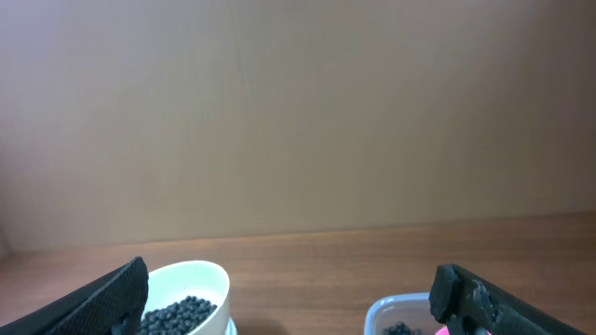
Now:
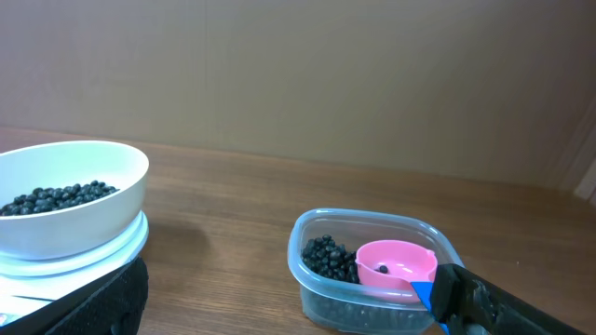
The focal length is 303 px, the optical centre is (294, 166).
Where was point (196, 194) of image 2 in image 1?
[272, 286]
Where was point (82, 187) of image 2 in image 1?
[179, 304]
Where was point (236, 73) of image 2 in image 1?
[285, 165]
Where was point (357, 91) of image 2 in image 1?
[399, 155]
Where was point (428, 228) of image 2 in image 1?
hidden
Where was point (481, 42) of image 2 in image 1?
[513, 82]
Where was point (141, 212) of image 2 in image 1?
[229, 320]
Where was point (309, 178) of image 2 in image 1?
[373, 248]
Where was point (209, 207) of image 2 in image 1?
[285, 299]
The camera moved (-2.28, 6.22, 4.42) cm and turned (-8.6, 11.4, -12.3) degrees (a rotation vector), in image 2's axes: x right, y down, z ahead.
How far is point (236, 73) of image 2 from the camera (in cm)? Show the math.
In image 1: (285, 165)
Lens distortion: small
Corrected for the turn = (285, 165) rotated by (8.6, -11.4, 12.3) degrees = (229, 110)
Parallax in y = 110 − 73 = 37 px
Pixels from centre = 110 − 166 = -56 px
Depth = (focal length × move down − pixels from centre × move ahead) / parallax = (303 × 6.22 − (-56) × 4.42) / 37 = (1884.66 − (-247.52)) / 37 = 2132.18 / 37 = 57.6 cm
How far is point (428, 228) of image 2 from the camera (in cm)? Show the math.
In image 1: hidden, so can't triangulate
Depth ≈ 32.3 cm
